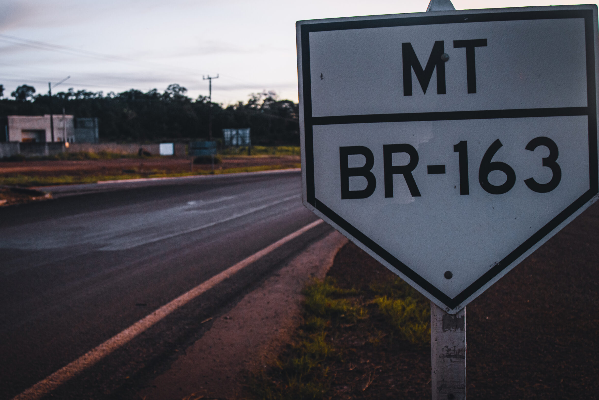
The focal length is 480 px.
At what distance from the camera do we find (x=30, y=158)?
4707 centimetres

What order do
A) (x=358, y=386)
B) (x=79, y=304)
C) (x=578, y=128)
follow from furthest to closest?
(x=79, y=304) → (x=358, y=386) → (x=578, y=128)

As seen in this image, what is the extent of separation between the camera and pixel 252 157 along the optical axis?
6412 cm

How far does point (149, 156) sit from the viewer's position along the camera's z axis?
192 ft

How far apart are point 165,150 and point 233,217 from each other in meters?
58.3

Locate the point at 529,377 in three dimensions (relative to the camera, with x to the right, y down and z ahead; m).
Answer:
(1.55, 1.20, 3.26)

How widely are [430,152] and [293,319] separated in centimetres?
369

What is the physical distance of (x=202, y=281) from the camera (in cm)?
622

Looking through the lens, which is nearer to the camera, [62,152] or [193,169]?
[193,169]

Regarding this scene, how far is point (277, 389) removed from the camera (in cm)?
333

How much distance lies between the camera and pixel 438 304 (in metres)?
1.34

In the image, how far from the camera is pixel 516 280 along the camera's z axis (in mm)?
5527

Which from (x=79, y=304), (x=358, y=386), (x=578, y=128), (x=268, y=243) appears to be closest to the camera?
(x=578, y=128)

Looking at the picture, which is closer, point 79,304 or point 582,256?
point 79,304

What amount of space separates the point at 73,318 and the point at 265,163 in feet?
144

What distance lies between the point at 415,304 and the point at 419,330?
0.65 m

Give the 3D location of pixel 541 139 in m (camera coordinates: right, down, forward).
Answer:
(0.66, -0.16, 1.31)

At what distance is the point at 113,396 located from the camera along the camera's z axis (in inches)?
135

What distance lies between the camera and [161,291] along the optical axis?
19.0 feet

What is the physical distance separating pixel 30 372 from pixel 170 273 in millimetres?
2844

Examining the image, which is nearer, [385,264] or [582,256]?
[385,264]

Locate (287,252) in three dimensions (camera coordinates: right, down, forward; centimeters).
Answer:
(-19, 86, 787)

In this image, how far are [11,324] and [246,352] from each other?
8.21 ft
